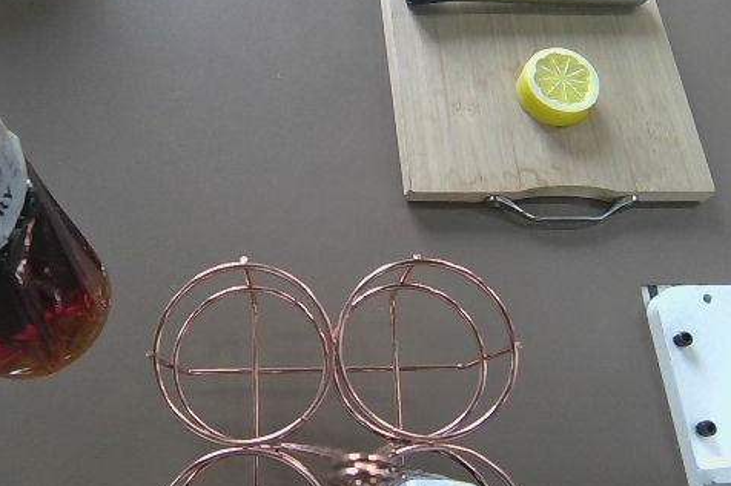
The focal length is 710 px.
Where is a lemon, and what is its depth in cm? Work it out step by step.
Pixel: (559, 80)
Endpoints: (516, 86), (598, 86)
Size in pixels = 598 - 516 = 82 px
True size: about 6.1 cm
Depth = focal length * true size / size in pixels = 710 * 6.1 / 82 = 52.8 cm
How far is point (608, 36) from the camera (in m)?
0.60
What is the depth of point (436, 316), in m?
0.50
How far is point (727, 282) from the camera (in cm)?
52.9
